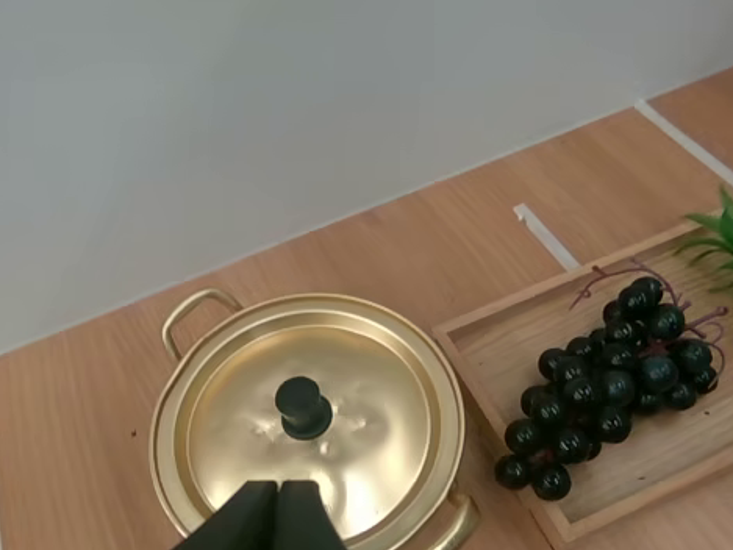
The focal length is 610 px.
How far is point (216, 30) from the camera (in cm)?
35.2
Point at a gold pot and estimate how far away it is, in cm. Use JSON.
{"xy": [171, 452], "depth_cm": 32.9}
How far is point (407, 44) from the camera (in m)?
0.411
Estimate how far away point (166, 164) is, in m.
0.407
